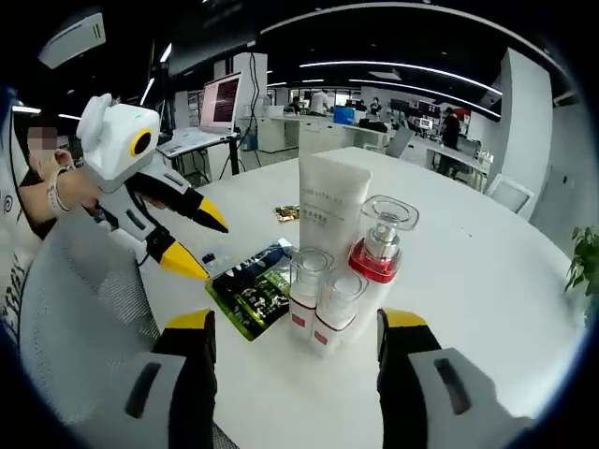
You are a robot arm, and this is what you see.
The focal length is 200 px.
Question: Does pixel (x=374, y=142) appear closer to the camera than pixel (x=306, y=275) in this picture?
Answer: No

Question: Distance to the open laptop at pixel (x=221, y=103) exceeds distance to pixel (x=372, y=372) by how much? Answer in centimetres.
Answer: 46.2 centimetres

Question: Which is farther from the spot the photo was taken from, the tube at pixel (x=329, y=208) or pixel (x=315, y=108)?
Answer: Pixel (x=315, y=108)

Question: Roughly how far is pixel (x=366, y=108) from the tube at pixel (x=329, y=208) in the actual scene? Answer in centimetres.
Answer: 585.8 centimetres

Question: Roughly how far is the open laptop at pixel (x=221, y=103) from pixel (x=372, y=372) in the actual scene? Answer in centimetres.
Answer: 86.9 centimetres

